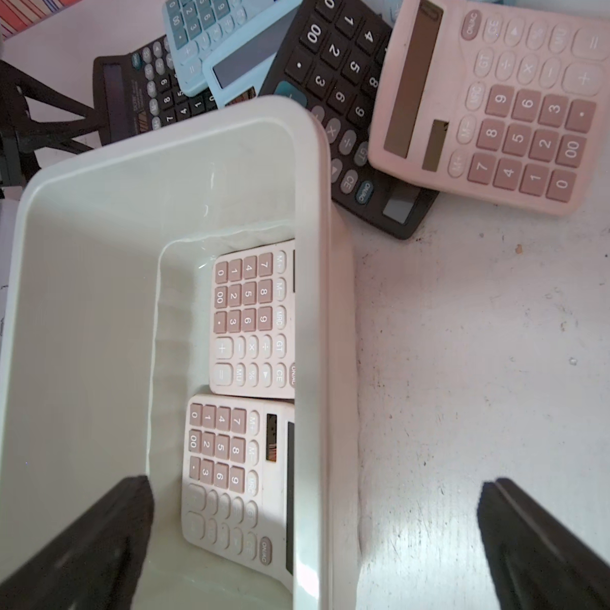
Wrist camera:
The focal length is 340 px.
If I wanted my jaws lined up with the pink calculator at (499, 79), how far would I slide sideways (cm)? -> right 11.8 cm
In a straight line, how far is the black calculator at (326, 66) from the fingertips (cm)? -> about 25.6 cm
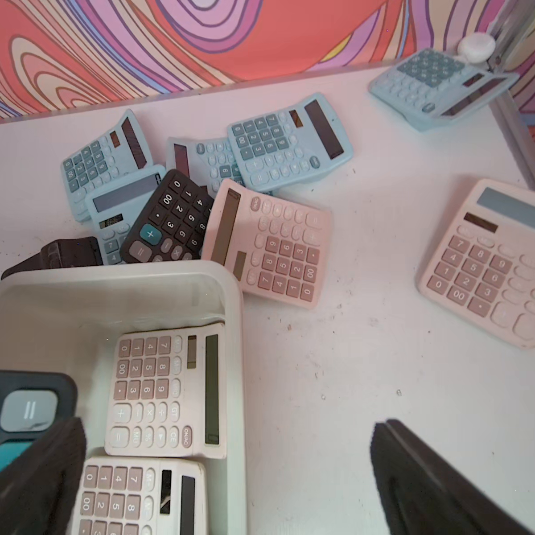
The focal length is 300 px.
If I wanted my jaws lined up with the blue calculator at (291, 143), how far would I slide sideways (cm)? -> right 7.6 cm
